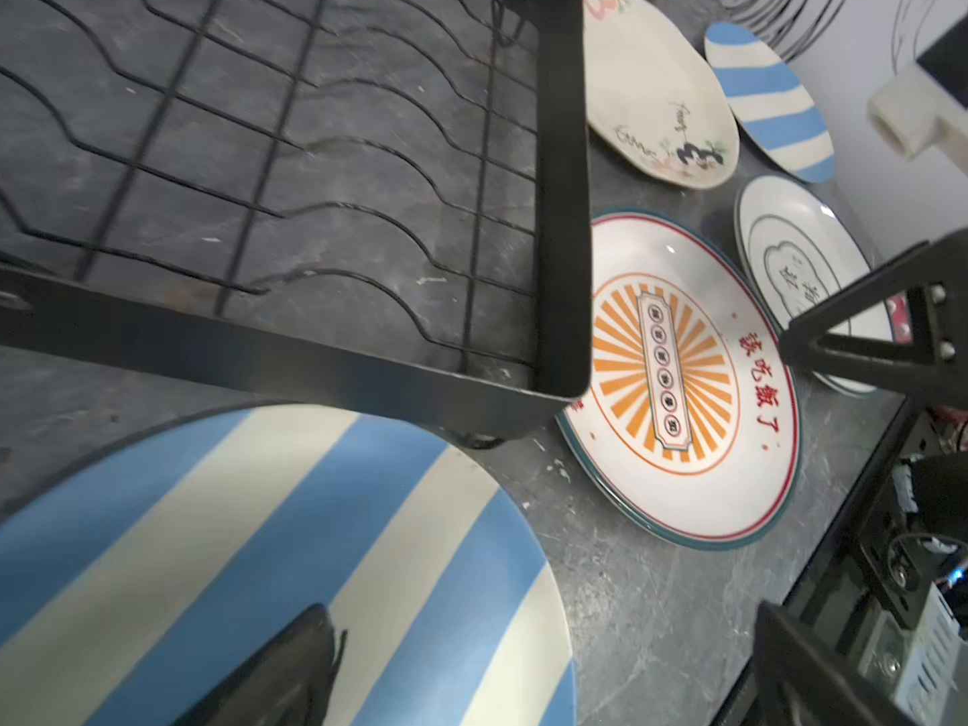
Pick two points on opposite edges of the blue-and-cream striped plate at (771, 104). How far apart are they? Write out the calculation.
Physical size ≈ 20.0 cm
Opposite edges: (716, 23), (823, 181)
Size in pixels = √((823 - 716)² + (181 - 23)²) = 191 px
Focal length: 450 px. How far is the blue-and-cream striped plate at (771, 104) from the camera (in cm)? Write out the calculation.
Depth = focal length × physical size / size in pixels = 450 × 20.0 / 191 = 47.1 cm
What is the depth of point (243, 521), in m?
0.159
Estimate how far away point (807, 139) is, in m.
0.514
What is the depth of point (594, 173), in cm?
32.6
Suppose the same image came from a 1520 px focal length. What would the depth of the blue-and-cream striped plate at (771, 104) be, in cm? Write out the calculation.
Depth = focal length × physical size / size in pixels = 1520 × 20.0 / 191 = 159.2 cm
